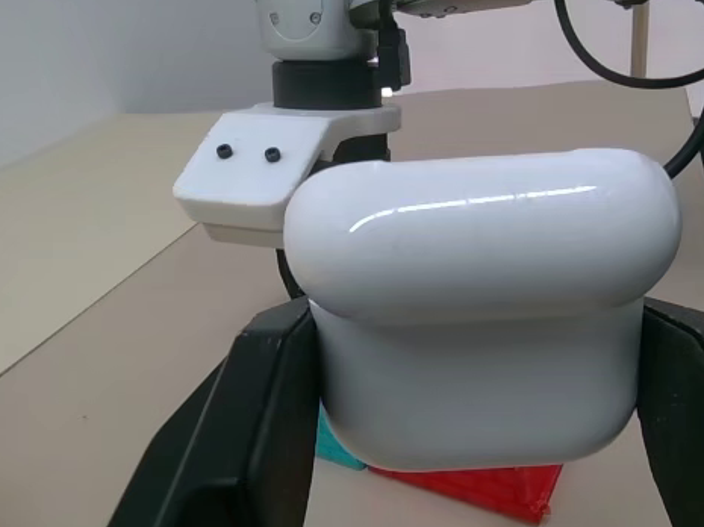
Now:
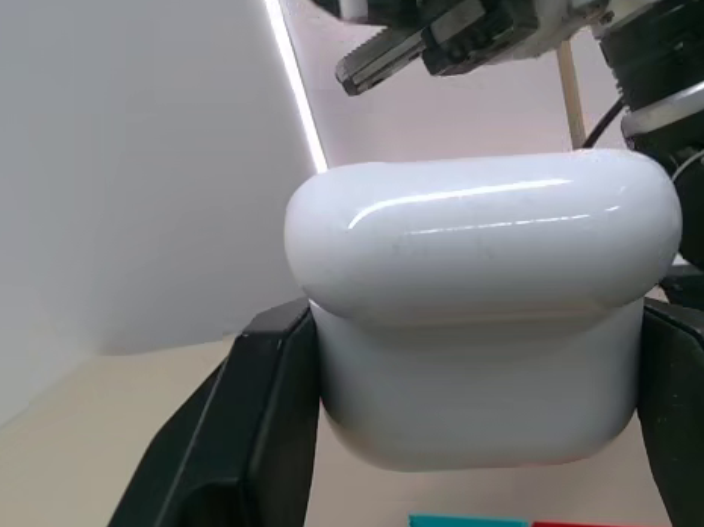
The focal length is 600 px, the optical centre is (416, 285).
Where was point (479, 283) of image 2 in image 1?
moved
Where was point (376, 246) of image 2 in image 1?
moved
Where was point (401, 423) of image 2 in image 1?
moved
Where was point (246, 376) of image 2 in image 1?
on the gripper
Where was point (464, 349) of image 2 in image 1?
moved
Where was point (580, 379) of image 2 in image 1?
moved
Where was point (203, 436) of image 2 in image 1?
on the gripper
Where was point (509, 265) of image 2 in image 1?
moved
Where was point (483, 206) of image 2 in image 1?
moved
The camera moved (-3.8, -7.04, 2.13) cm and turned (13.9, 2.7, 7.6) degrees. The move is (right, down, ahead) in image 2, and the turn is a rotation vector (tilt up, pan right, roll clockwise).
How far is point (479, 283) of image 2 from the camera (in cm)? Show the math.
Match in image 1: it moved, so can't triangulate
Depth by eye ≈ 7.4 cm
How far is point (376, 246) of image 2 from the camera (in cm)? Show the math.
Match in image 1: it moved, so can't triangulate
Depth by eye ≈ 7.2 cm
